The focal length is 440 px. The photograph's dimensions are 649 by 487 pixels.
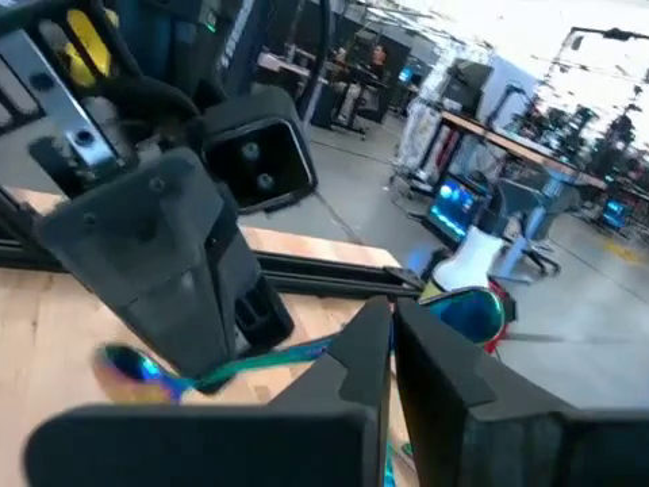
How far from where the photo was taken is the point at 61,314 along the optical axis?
0.42m

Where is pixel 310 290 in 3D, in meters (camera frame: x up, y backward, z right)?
(-0.063, -0.601, -0.018)

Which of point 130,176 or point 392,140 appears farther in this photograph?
point 392,140

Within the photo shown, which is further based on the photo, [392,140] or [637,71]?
[392,140]

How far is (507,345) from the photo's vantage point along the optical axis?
91.29 inches

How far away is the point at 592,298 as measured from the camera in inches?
140.83

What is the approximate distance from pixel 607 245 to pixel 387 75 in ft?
11.33

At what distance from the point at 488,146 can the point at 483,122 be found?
0.979 feet

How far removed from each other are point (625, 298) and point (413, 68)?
3309mm

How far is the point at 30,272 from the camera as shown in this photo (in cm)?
45.3

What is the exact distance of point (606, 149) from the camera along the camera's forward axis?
10.275ft

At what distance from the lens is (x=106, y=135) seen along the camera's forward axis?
0.16 metres

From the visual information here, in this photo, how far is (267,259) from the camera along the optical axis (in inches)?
24.17

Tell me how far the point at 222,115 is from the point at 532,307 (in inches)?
123.93

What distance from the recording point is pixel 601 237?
210.77 inches

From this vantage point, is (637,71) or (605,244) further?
(605,244)

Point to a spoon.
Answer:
(471, 310)

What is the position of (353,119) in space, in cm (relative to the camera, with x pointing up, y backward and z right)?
(149.9, -530.2, 35.9)
